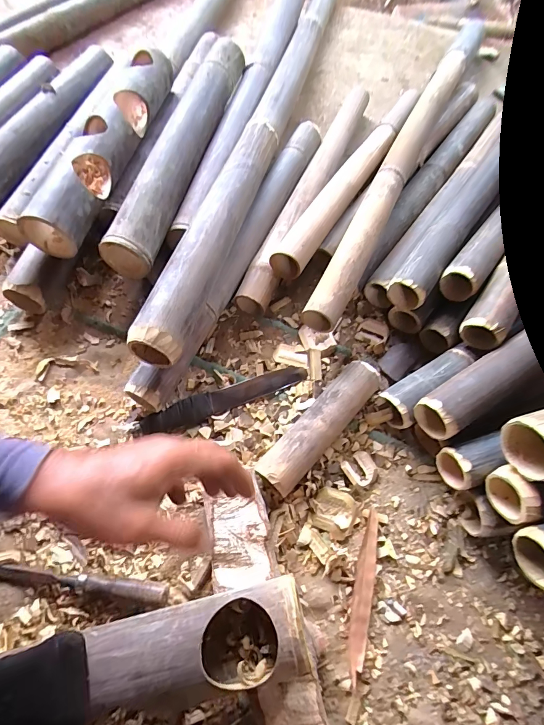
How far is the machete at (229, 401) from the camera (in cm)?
55.7
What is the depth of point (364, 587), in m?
0.46
